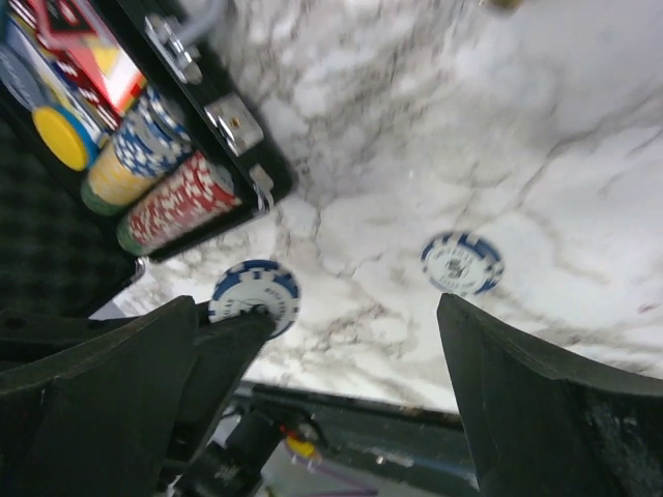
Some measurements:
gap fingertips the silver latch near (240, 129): 12.0cm
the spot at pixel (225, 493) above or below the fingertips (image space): below
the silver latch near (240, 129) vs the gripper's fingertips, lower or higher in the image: higher
